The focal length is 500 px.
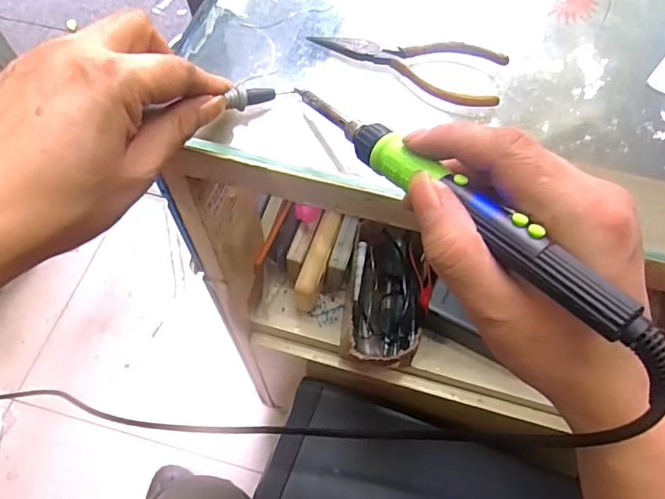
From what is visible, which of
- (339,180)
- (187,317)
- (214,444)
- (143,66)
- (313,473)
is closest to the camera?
(143,66)

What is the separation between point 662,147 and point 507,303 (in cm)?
22.3

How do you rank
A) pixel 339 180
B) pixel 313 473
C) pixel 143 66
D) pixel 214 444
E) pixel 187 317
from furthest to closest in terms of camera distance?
pixel 187 317 > pixel 214 444 > pixel 313 473 > pixel 339 180 > pixel 143 66

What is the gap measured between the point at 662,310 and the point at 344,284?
0.345 m

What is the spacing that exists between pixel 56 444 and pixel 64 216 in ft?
3.427

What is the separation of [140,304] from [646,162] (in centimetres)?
109.2

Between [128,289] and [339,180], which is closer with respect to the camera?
[339,180]

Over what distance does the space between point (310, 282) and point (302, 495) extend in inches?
10.53

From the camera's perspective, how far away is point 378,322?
56.5cm

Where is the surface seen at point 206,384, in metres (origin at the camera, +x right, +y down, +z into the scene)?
(-0.272, 0.292, 1.094)

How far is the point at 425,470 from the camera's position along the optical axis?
669 millimetres

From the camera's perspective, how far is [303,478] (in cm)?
62.5

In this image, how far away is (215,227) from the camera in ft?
1.368

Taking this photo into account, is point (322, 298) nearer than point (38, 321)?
Yes

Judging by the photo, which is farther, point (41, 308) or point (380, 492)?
point (41, 308)

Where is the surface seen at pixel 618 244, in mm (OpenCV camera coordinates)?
(110, -2, 194)

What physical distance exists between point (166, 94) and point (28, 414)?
1082mm

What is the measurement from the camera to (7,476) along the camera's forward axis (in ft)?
3.344

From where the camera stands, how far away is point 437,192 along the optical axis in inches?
8.15

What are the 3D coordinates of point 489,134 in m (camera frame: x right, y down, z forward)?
(0.065, -0.048, 0.208)

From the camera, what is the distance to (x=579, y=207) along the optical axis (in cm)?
19.2

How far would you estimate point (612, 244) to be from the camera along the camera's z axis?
193 mm

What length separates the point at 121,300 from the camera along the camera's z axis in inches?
47.12
